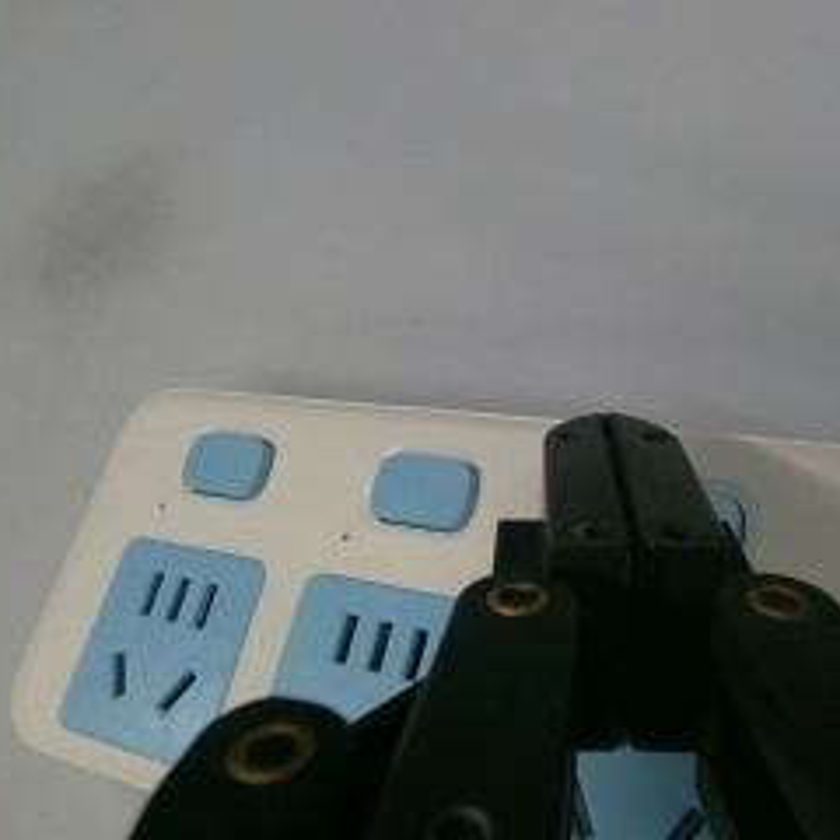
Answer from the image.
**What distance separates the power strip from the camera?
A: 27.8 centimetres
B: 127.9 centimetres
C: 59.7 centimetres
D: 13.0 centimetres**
D

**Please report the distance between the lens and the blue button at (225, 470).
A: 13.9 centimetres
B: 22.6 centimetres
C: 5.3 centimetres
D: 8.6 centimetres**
A

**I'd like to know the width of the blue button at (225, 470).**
1.1 centimetres.

